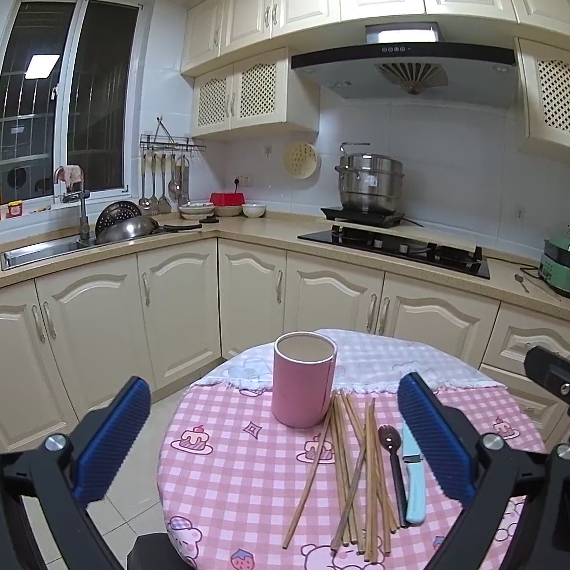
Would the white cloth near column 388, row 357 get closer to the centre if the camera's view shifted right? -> yes
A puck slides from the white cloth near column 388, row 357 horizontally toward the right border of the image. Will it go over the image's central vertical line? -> no
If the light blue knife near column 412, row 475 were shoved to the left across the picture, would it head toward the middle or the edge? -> the middle
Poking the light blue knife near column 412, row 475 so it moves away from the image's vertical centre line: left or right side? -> left
